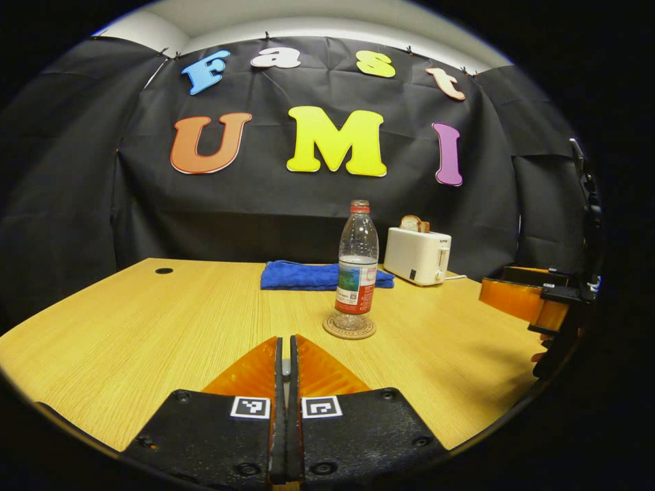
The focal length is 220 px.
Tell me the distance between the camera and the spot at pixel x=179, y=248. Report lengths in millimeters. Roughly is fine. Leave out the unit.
589
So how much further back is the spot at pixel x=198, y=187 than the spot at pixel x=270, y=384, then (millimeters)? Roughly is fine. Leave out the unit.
485
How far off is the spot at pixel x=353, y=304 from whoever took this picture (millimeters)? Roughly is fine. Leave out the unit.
309
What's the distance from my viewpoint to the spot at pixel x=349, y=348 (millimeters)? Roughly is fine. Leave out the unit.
265
